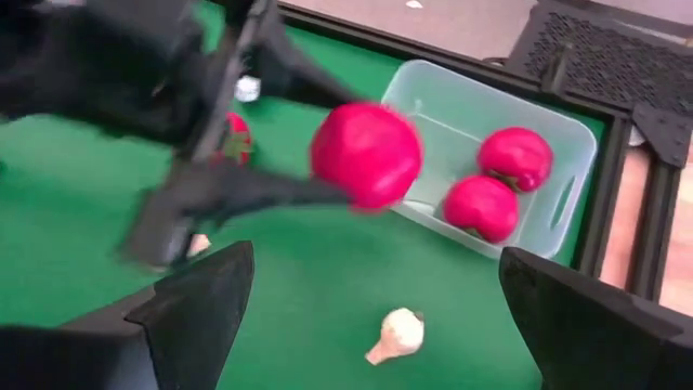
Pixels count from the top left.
Would turning the camera right swing it away from or toward the red fruit near <480, 204>?
Options: toward | away from
=> toward
If this photo were rotated a full 360 degrees, would the red fruit near <480, 204> end up to the left or right of the red tomato near <366, 151>?
Options: right | left
=> right
Which of the garlic bulb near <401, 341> or the red fruit near <480, 204> has the larger y coordinate if y increases upward in the image?
Options: the garlic bulb | the red fruit
=> the red fruit
